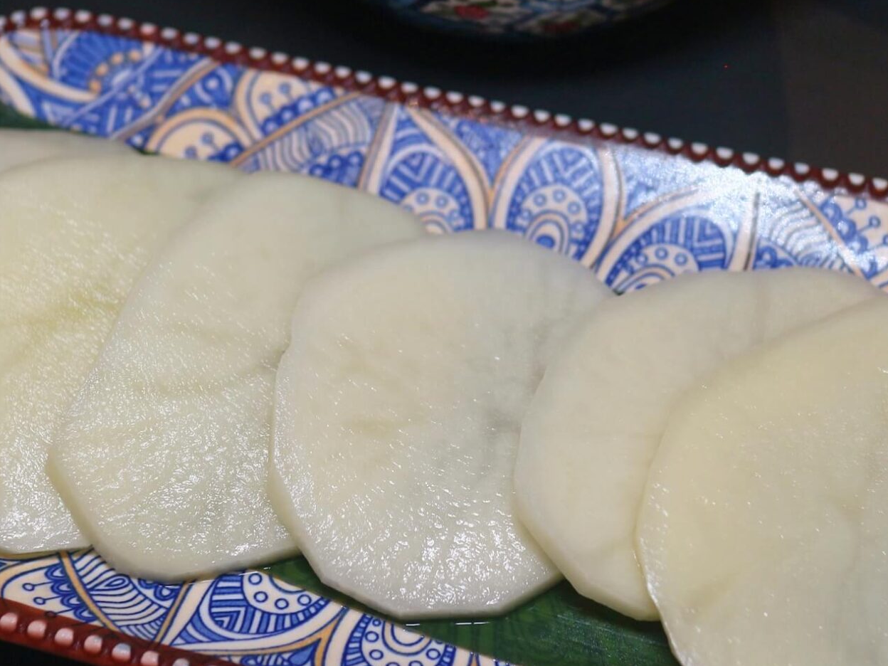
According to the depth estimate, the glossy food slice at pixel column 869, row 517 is twenty-four centimetres from the camera.
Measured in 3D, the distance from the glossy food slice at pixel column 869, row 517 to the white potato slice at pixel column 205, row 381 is eleven centimetres.
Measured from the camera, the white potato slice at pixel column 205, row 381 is twenty-six centimetres away.
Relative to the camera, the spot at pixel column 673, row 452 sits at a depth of twenty-four centimetres.
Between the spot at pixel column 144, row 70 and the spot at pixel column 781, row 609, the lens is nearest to the spot at pixel column 781, row 609.
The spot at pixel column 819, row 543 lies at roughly twenty-four centimetres from the camera.
